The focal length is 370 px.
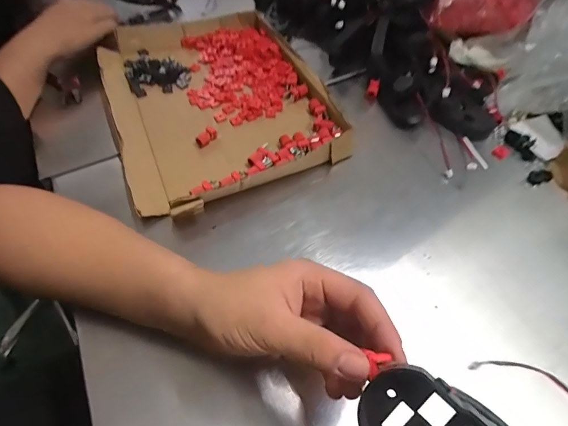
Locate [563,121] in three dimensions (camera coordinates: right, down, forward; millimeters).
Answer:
(336, -111, 460)

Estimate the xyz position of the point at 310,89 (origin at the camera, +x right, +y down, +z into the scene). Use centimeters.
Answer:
(3.4, -16.4, 48.3)

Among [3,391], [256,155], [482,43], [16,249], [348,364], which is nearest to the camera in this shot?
[348,364]

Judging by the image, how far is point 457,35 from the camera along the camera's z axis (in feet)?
1.712

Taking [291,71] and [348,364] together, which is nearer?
[348,364]

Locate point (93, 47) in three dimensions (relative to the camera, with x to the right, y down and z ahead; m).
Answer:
(-0.274, -0.237, 0.501)

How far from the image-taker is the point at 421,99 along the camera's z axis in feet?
1.482

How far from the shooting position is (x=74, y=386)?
0.495 metres

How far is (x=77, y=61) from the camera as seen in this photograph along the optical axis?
0.483 metres

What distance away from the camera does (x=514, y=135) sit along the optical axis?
17.48 inches

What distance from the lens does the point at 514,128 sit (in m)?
0.456

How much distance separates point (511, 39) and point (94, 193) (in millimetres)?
611

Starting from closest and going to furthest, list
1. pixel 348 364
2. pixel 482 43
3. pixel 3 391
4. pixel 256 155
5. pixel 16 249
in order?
1. pixel 348 364
2. pixel 16 249
3. pixel 256 155
4. pixel 3 391
5. pixel 482 43

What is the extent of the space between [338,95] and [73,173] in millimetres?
377

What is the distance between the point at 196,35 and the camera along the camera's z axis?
1.814 feet

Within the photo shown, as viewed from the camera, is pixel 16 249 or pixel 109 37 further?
pixel 109 37

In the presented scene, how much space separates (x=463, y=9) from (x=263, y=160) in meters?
0.368

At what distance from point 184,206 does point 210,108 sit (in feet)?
0.587

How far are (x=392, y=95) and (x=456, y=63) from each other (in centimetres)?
10.2

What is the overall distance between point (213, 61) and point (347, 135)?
25.9 centimetres

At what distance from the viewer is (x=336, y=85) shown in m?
0.535

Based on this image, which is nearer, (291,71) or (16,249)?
(16,249)

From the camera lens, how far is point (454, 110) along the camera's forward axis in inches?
18.53
